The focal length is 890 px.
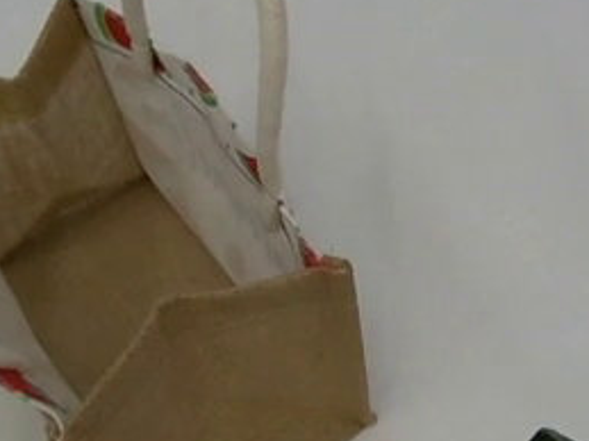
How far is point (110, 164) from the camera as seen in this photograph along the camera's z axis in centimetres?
50.1

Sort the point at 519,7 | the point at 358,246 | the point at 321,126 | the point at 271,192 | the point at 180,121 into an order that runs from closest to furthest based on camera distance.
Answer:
1. the point at 271,192
2. the point at 180,121
3. the point at 358,246
4. the point at 321,126
5. the point at 519,7

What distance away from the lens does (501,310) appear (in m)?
0.491

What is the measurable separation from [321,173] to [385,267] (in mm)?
78

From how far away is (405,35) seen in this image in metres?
0.621

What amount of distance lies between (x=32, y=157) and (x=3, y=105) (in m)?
0.038

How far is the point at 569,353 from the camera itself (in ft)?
1.552

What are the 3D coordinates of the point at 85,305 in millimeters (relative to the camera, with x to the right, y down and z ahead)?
(-117, 48, 494)

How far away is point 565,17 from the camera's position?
2.047 feet

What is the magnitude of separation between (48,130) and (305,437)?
193mm

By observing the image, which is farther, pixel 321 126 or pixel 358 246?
pixel 321 126

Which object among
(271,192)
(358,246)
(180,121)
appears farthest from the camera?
(358,246)

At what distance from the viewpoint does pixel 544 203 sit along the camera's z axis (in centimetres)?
53.3

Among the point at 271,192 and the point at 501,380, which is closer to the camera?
the point at 271,192

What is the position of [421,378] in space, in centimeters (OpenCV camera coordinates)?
(6.7, 8.4, 46.8)

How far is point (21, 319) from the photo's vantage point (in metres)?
0.468

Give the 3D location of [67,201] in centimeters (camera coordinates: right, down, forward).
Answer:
(-12.7, -1.0, 49.6)

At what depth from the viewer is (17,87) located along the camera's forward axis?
403 millimetres

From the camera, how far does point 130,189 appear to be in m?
0.542

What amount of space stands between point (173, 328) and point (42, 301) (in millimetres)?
197

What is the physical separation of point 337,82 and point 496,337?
8.18 inches

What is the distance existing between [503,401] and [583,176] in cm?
16.0

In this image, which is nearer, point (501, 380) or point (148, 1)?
point (501, 380)
